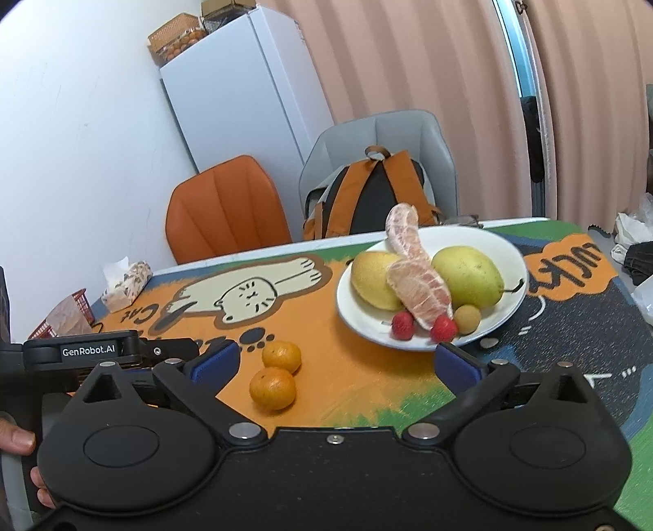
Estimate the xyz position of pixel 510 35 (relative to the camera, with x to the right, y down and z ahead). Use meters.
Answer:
(0.880, -1.170, 0.987)

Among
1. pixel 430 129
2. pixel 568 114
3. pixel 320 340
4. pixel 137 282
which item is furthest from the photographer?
pixel 568 114

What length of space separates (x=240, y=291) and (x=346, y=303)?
0.24 m

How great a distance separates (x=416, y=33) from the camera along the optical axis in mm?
1060

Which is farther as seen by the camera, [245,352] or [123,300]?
[123,300]

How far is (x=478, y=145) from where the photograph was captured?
4.203ft

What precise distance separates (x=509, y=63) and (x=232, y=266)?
1466 millimetres

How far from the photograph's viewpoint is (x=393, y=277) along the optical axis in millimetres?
288

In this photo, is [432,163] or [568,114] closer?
[432,163]

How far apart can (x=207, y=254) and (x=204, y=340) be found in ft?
2.70

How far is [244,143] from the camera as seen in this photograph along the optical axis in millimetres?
1098

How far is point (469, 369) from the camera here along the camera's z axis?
94mm

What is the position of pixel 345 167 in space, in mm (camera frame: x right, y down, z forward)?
(30, -288, 831)

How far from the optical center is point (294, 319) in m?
0.38

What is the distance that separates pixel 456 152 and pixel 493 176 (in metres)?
0.23

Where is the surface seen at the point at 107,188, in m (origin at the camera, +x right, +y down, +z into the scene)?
(-0.795, -0.281, 0.815)

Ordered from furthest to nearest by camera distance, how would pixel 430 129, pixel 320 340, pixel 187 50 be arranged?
1. pixel 187 50
2. pixel 430 129
3. pixel 320 340

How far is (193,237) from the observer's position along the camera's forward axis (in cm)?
110.3

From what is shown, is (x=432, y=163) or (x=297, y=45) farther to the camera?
(x=297, y=45)

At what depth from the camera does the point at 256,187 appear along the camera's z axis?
3.517 ft

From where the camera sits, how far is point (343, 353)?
309 millimetres

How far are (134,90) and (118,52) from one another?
0.682ft

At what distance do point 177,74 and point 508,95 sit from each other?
1.49 metres
